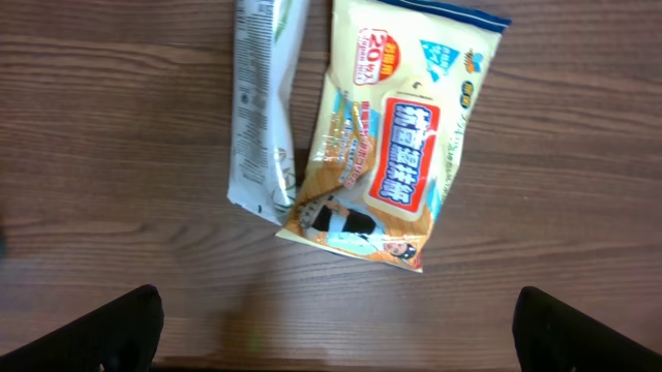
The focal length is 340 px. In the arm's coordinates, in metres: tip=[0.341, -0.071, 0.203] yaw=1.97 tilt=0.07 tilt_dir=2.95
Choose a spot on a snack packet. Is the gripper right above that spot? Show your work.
Snack packet: pixel (270, 21)
Where the gripper would land: (322, 133)
Error right in the image ≈ -0.033 m
Error up in the image ≈ 0.082 m
Image right, in the arm's axes = (cos(yaw), sin(yaw)) = (cos(1.97), sin(1.97)) = (-0.389, 0.921)
Image up, in the arm's axes = (-sin(yaw), cos(yaw)) = (-0.921, -0.389)
Move = error right × image right + error up × image up = -0.033 × (-0.389, 0.921) + 0.082 × (-0.921, -0.389) = (-0.063, -0.062) m
Goal = tip + move = (0.341, -0.071) + (-0.063, -0.062) = (0.278, -0.133) m
Length of the move = √((-0.063)² + (-0.062)²) = 0.088 m
Lined up (within 0.02 m)? 0.088 ≥ 0.02, so no
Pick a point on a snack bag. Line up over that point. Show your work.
Snack bag: pixel (415, 45)
Where the gripper would land: (322, 133)
Error right in the image ≈ 0.065 m
Error up in the image ≈ 0.069 m
Image right, in the arm's axes = (cos(yaw), sin(yaw)) = (cos(1.97), sin(1.97)) = (-0.389, 0.921)
Image up, in the arm's axes = (-sin(yaw), cos(yaw)) = (-0.921, -0.389)
Move = error right × image right + error up × image up = 0.065 × (-0.389, 0.921) + 0.069 × (-0.921, -0.389) = (-0.089, 0.033) m
Goal = tip + move = (0.341, -0.071) + (-0.089, 0.033) = (0.252, -0.038) m
Length of the move = √((-0.089)² + 0.033²) = 0.095 m
Already lined up (within 0.02 m)? 0.095 ≥ 0.02, so no
